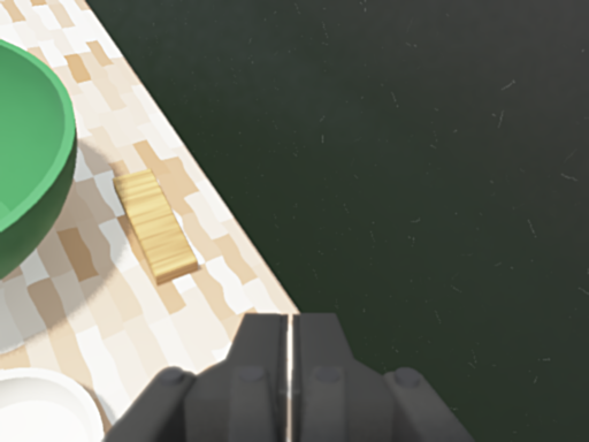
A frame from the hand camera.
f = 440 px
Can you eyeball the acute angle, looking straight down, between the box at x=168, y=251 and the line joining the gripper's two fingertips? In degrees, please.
59
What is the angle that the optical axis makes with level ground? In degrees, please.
52
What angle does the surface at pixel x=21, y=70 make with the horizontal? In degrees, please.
82
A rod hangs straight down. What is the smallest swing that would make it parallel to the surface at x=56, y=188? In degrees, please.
5
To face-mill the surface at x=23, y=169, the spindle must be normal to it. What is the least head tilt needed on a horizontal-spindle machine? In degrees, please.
40
